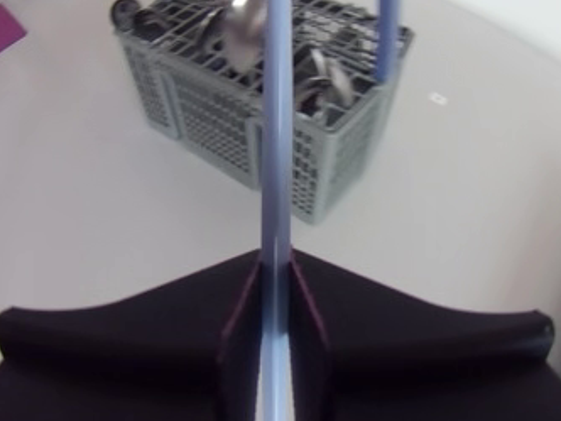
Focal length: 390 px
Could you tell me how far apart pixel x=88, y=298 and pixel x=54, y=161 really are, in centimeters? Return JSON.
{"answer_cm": 16.4}

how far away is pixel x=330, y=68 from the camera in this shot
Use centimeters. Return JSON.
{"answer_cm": 21.0}

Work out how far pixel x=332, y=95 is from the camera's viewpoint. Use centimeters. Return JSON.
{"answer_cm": 21.7}

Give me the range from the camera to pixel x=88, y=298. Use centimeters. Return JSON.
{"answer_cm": 28.3}

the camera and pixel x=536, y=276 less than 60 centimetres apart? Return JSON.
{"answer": true}

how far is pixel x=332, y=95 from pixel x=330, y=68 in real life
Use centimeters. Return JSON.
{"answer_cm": 1.6}

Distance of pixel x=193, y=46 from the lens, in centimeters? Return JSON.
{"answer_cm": 26.3}

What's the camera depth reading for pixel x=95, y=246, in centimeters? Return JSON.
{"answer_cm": 30.9}

